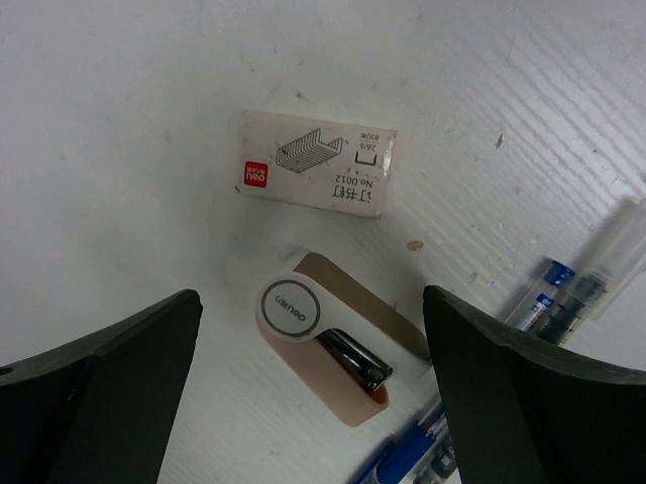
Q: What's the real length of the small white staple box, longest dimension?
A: Approximately 5.3 cm.
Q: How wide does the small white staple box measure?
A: 2.9 cm
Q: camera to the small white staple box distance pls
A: 13.7 cm from the camera.
